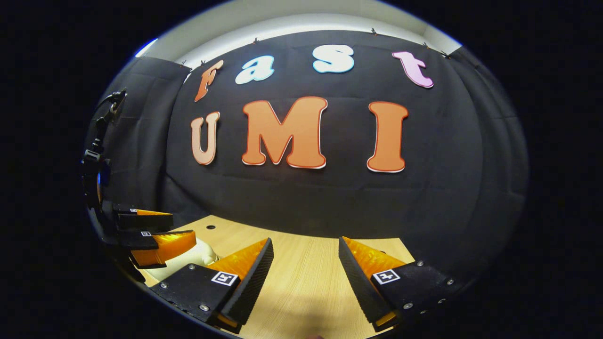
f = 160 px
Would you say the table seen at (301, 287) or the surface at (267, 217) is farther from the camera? the surface at (267, 217)
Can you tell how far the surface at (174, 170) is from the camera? 73.6 centimetres
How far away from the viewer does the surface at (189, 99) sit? 68.5 centimetres
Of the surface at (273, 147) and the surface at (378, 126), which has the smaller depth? the surface at (378, 126)
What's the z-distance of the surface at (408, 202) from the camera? 50.1 centimetres
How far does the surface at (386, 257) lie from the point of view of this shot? 8.9 centimetres
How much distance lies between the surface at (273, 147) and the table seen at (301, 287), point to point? 56.6 centimetres
